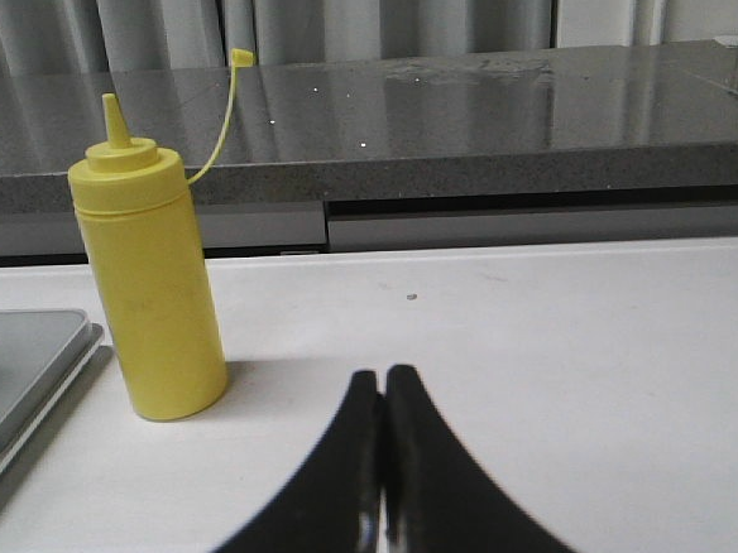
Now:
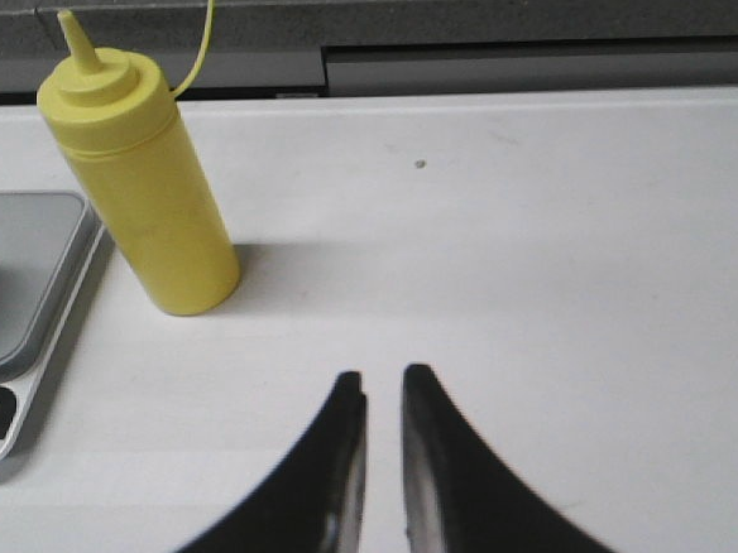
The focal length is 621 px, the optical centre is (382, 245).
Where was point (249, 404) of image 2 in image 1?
[222, 501]
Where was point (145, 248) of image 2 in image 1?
[138, 325]
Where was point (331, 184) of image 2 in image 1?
[326, 314]
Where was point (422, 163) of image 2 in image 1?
[414, 296]
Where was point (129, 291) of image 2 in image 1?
[113, 402]
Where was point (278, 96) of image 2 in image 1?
[282, 253]
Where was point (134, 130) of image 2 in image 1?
[145, 194]
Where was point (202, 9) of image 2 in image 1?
[221, 170]
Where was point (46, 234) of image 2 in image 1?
[42, 341]
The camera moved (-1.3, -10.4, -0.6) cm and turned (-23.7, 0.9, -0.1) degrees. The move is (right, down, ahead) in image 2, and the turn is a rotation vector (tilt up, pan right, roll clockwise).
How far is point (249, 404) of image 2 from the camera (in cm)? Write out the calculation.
In image 1: (222, 501)
Lens distortion: small
Without the rotation = (222, 501) rotated by (23.7, -0.9, 0.1) degrees = (224, 231)
Disparity in y = 231 - 404 = -173 px
Pixels from centre = 231 - 245 = -14 px
Depth = (focal length * move down - pixels from centre * move ahead) / disparity = (621 * (-10.4) - (-14) * (-0.6)) / (-173) = (-6458.4 - 8.4) / (-173) = -6466.8 / (-173) = 37.4 cm
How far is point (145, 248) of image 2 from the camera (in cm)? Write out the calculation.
In image 1: (138, 325)
Lens distortion: small
Without the rotation = (138, 325) rotated by (23.7, -0.9, 0.1) degrees = (118, 62)
Disparity in y = 62 - 248 = -186 px
Pixels from centre = 62 - 245 = -183 px
Depth = (focal length * move down - pixels from centre * move ahead) / disparity = (621 * (-10.4) - (-183) * (-0.6)) / (-186) = (-6458.4 - 109.8) / (-186) = -6568.2 / (-186) = 35.3 cm
